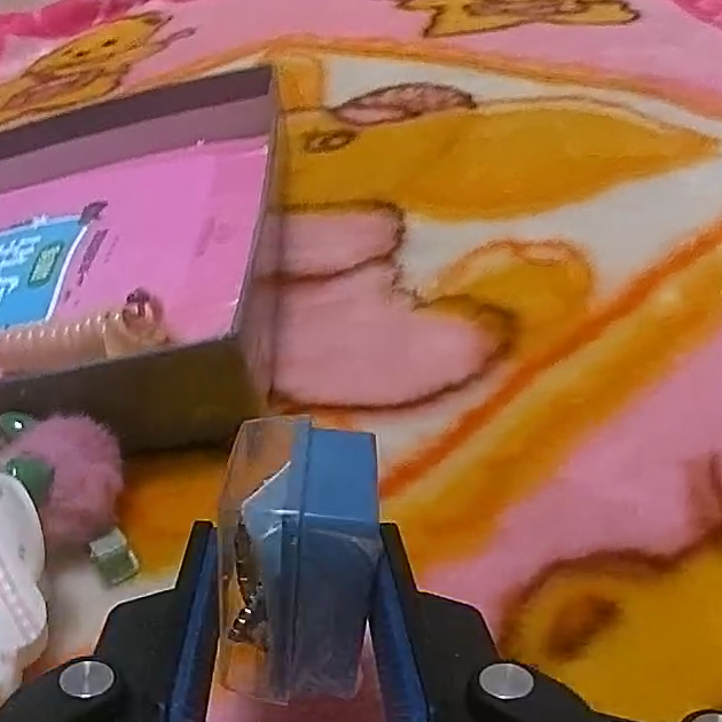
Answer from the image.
Would cropping away the right half of the photo leave the pink pompom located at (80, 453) in it?
yes
Between the pink pompom and the image centre, which has the smaller pixel x-coordinate, the object or the centre?
the object
